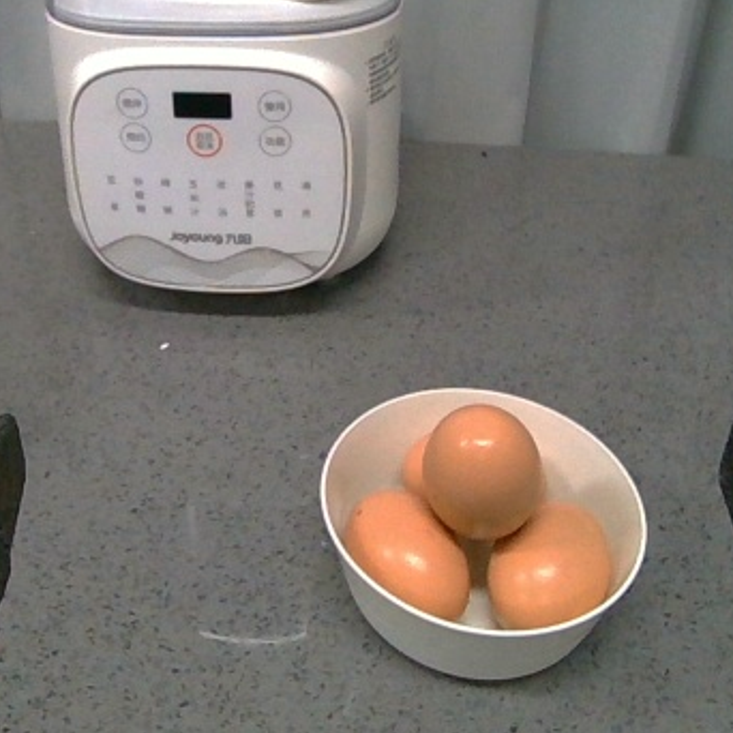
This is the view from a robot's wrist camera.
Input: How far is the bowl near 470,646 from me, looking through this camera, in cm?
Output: about 28.8cm
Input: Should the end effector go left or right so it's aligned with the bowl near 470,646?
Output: right
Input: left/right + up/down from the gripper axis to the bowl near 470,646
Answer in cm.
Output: 5.4cm to the right, then 19.2cm down
